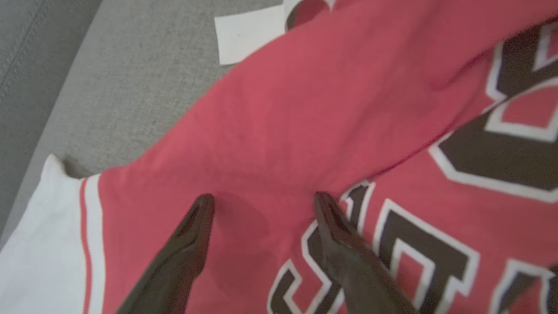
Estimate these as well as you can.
please estimate depth for point [95, 208]
[inches] Number only.
4.7
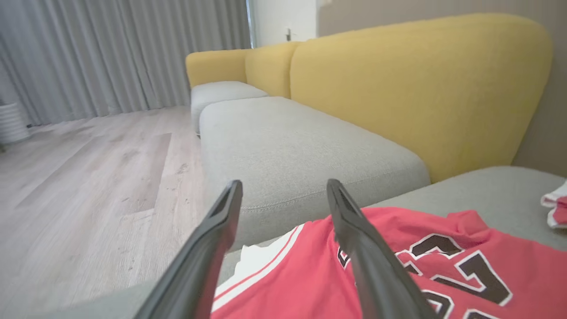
please estimate depth for point [293, 304]
[inches] Number only.
8.1
